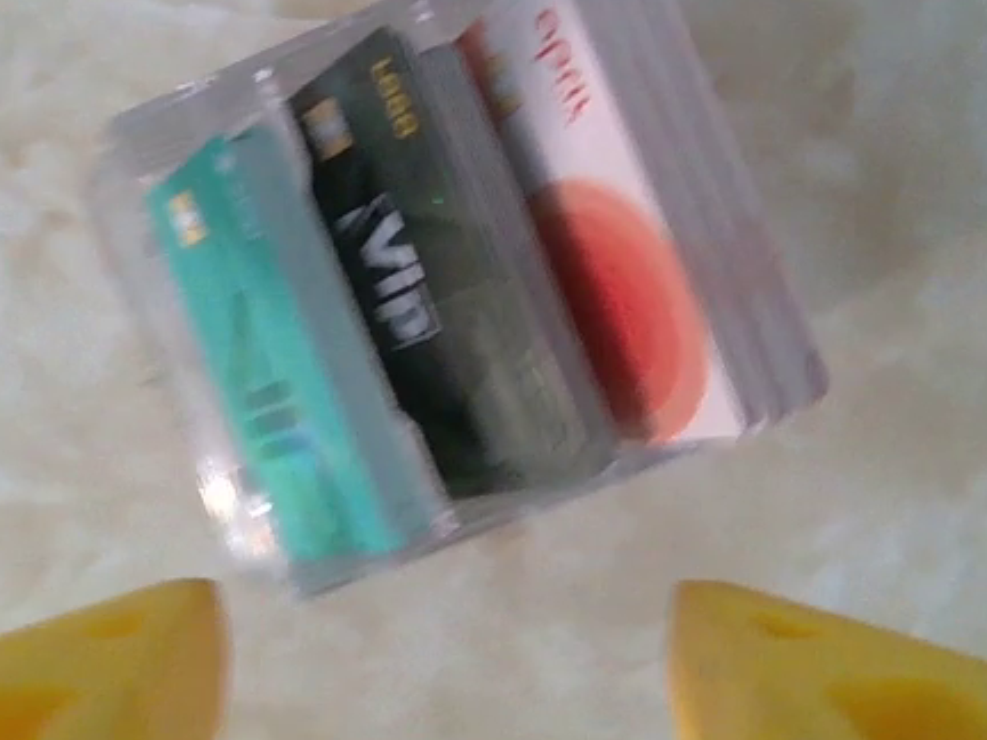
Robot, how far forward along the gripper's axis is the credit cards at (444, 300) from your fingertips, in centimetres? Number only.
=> 9
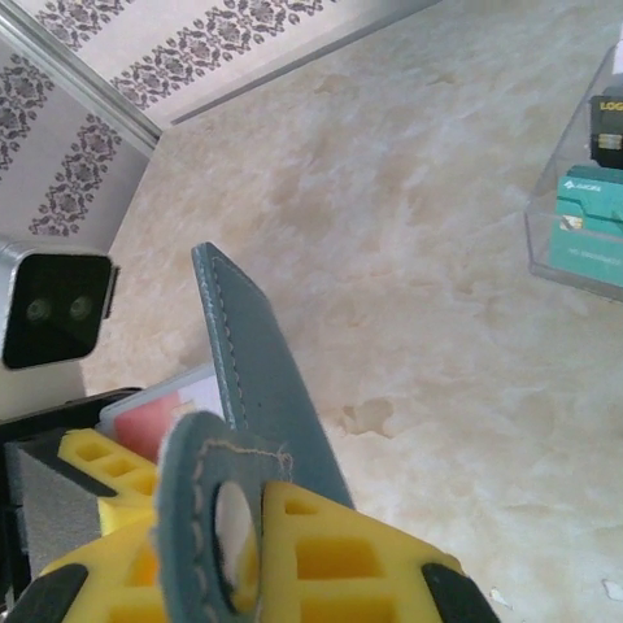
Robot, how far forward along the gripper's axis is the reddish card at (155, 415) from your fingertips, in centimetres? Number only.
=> 7
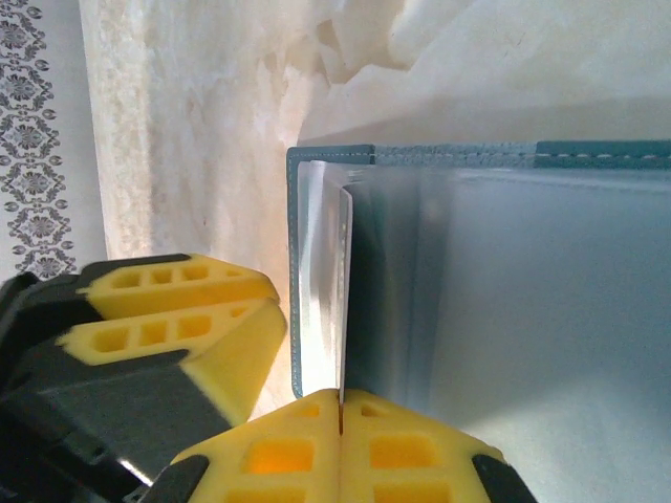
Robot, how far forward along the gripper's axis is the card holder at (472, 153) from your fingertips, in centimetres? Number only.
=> 3
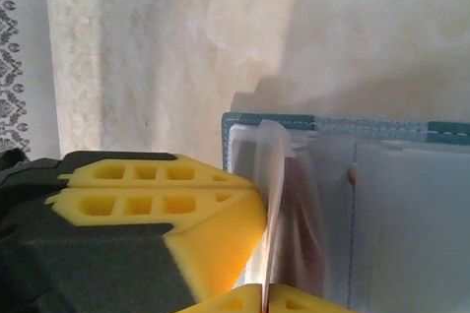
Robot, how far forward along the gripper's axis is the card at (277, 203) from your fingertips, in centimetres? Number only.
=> 4
